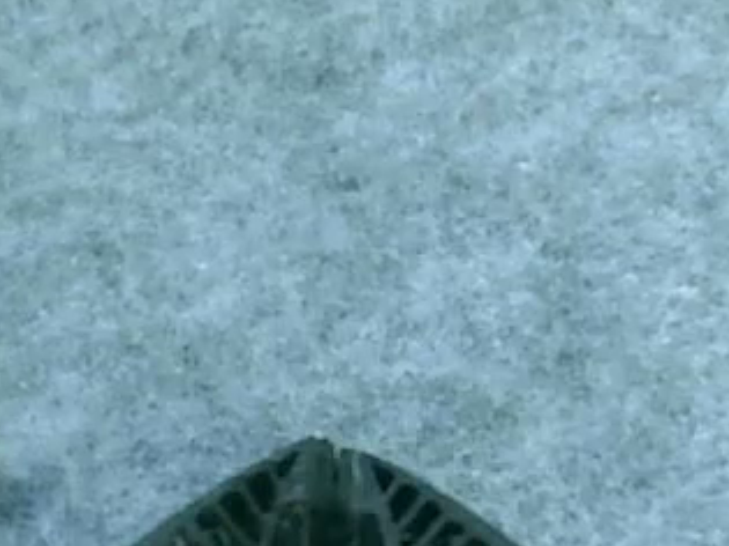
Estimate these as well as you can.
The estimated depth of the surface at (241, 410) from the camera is 0.148 metres.
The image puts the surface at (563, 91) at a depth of 0.155 metres.
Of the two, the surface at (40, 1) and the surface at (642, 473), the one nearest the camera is the surface at (642, 473).
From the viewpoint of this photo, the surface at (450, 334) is 0.148 metres away.
